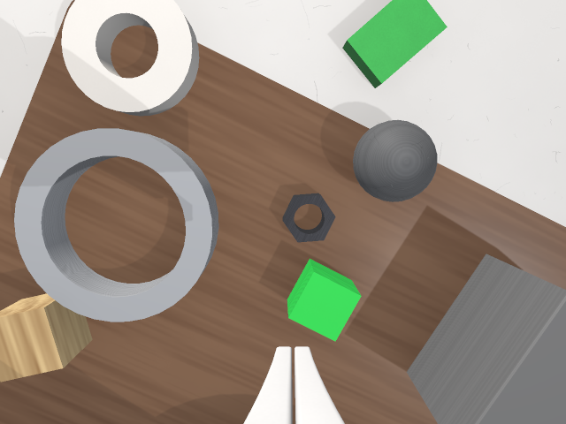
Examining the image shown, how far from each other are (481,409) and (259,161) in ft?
0.542

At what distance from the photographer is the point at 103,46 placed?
0.217 m

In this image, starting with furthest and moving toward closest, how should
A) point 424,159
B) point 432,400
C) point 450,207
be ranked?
point 450,207
point 432,400
point 424,159

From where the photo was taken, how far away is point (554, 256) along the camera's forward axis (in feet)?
0.802

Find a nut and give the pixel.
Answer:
(317,230)

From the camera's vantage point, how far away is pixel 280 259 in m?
0.243

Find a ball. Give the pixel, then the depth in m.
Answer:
(394,161), 0.194 m

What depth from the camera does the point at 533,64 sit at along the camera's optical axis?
231mm

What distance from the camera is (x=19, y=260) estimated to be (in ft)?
0.789

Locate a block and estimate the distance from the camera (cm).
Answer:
(497, 352), 19.2 cm

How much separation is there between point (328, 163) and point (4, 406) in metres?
0.250

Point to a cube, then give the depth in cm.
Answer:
(322, 299), 21.6 cm

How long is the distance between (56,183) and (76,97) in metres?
0.052

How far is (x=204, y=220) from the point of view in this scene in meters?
0.215

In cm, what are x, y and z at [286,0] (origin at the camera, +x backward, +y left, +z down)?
(-22.5, -0.2, -11.7)

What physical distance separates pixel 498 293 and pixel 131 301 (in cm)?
19.6

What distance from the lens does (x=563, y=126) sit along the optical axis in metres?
0.236

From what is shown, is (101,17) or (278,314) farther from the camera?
(278,314)

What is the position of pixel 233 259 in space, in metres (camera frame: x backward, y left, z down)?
(-0.242, 0.029, 0.028)

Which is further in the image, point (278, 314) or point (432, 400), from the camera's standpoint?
point (278, 314)

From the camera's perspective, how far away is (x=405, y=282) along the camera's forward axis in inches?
9.66
